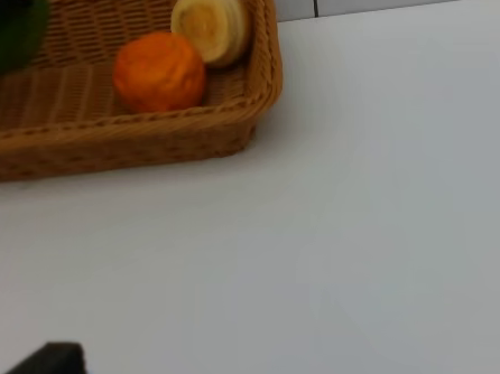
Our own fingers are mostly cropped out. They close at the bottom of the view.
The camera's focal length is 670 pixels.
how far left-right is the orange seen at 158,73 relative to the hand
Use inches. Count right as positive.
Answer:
-4.7
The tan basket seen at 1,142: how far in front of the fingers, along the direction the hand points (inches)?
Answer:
14.1
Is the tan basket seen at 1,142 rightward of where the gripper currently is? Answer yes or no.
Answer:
No
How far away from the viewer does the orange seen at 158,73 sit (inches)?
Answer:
20.7
